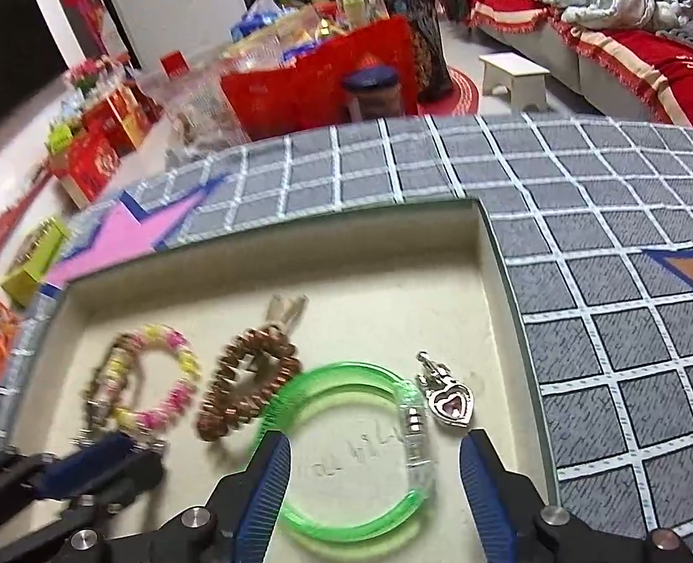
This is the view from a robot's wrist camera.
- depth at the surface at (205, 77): 0.750 meters
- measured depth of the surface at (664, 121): 0.720 meters
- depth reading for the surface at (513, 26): 1.443 meters
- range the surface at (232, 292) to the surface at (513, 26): 1.892 meters
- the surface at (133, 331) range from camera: 0.238 meters
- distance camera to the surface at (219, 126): 0.736 meters
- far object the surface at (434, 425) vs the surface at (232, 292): The surface at (232, 292)
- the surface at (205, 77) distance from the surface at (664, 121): 1.102 meters
